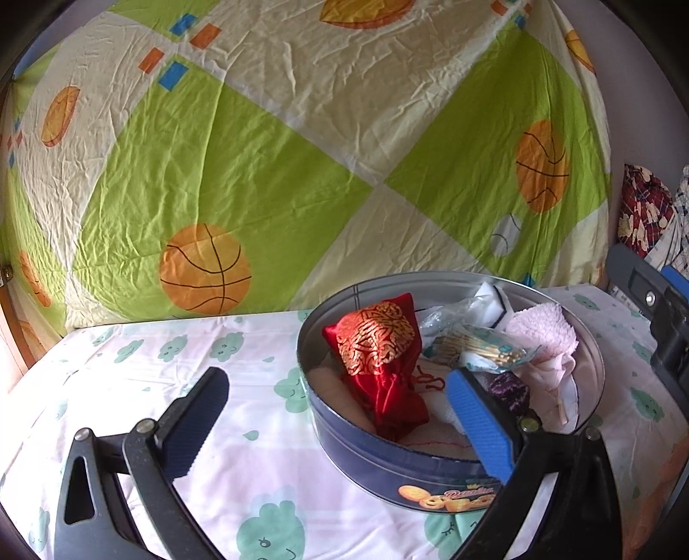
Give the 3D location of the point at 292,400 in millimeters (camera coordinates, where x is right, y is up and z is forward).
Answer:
(-41, -99, 230)

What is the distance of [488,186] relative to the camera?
32.4cm

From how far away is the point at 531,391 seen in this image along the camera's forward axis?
16.4 centimetres

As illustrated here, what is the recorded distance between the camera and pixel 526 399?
12.6 centimetres

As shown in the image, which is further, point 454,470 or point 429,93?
point 429,93

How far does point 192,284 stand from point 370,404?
313mm

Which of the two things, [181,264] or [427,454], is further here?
[181,264]

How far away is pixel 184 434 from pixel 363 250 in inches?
12.84

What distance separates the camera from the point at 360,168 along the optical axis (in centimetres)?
29.4

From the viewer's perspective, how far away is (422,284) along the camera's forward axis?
32.5cm

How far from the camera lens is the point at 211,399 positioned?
88 mm

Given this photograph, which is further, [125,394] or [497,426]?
[125,394]

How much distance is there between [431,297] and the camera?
1.084ft

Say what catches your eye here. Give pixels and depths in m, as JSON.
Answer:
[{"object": "cloud-print table cover", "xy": [241, 435], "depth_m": 0.191}, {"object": "round tin", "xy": [388, 470], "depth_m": 0.114}]

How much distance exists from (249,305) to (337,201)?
201mm

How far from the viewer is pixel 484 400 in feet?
0.256

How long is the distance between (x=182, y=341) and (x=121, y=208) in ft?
0.733

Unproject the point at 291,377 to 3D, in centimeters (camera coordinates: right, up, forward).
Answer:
(-4.7, -8.6, 26.3)
